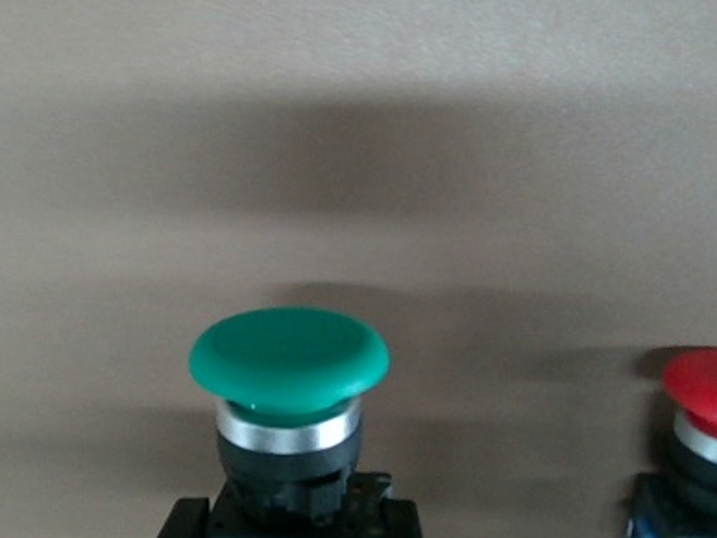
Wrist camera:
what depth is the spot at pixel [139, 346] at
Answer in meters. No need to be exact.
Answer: Maybe 0.20 meters.
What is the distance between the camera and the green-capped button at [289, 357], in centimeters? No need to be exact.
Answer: It's 14 centimeters away.
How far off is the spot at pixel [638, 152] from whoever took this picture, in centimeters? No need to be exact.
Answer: The spot at pixel [638, 152] sits about 18 centimeters away.
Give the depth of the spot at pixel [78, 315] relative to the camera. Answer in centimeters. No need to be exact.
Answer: Estimated at 20 centimeters.
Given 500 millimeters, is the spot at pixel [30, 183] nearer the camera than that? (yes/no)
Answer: Yes
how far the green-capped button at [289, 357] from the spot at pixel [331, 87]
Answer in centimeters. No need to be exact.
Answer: I get 8 centimeters.
